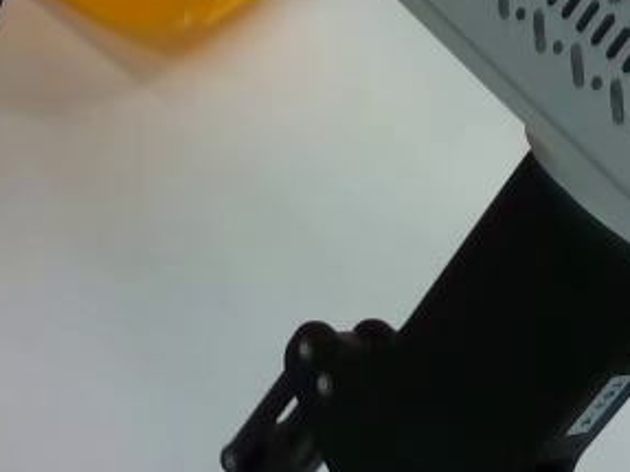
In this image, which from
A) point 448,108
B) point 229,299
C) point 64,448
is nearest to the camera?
point 64,448

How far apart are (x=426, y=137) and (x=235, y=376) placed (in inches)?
7.05

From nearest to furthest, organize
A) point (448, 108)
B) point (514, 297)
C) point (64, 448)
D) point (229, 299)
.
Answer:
point (514, 297), point (64, 448), point (229, 299), point (448, 108)

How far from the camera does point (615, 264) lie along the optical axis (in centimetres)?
22.6

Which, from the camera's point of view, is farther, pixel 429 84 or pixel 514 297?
pixel 429 84

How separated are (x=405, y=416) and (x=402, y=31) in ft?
1.21

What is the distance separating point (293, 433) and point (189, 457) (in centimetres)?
9.0

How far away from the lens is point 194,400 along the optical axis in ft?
1.31

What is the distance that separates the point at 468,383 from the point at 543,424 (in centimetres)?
1.6

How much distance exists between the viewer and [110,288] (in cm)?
41.6

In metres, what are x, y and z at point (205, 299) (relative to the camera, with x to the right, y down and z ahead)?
(-0.035, 0.021, 0.430)

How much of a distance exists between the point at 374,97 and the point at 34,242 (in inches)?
7.54

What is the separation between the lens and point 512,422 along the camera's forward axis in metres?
0.24

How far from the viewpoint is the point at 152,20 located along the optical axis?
0.49 meters

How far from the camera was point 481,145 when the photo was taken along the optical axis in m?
0.57

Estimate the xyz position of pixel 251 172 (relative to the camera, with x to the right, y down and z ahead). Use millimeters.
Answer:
(-23, -23, 487)

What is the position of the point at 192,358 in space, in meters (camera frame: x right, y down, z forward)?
(-0.038, 0.038, 0.411)

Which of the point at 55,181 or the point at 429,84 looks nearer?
the point at 55,181

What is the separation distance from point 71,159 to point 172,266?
5.3 centimetres

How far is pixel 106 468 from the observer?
14.52 inches

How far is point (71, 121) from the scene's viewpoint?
462 millimetres

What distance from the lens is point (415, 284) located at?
484 millimetres
